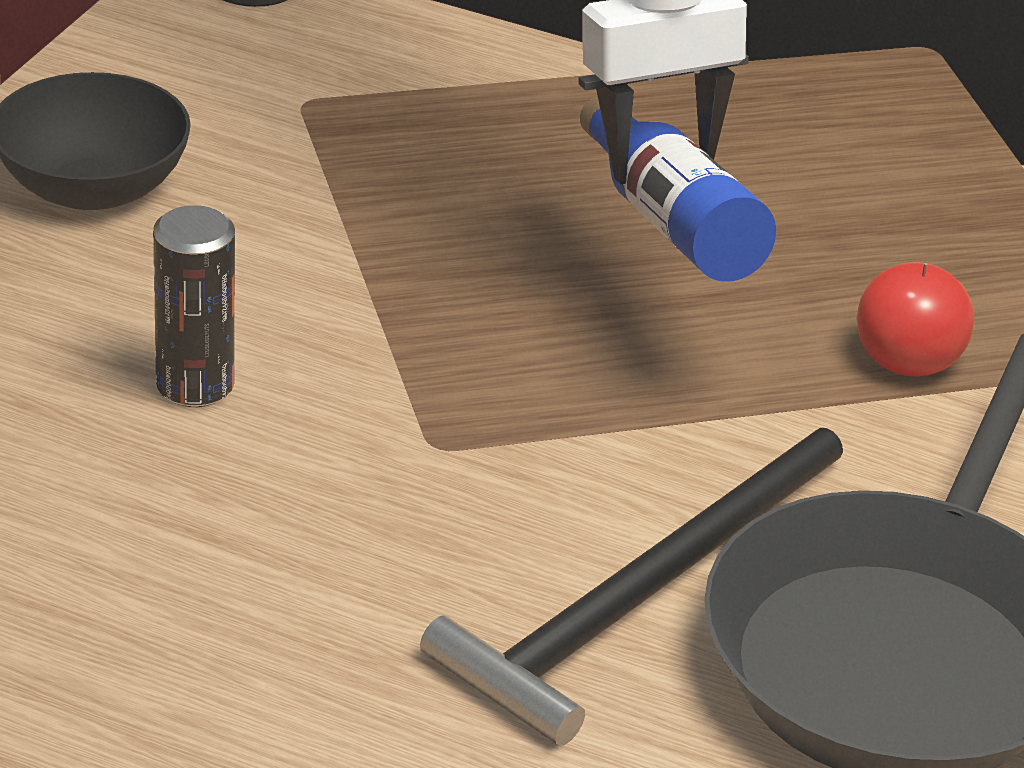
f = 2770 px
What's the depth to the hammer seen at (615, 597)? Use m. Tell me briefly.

1.71 m.

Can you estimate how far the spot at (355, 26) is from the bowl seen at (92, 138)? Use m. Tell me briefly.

Roughly 0.28 m.

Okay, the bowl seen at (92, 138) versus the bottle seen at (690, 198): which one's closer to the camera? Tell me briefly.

The bottle, by the look of it.

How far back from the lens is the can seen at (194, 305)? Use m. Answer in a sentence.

The can seen at (194, 305) sits about 1.81 m away.

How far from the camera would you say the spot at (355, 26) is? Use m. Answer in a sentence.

That's 2.28 m.

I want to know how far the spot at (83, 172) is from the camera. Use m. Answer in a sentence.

The spot at (83, 172) sits about 2.08 m away.

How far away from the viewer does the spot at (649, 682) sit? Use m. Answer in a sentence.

I'd say 1.69 m.

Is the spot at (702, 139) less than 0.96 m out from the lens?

No

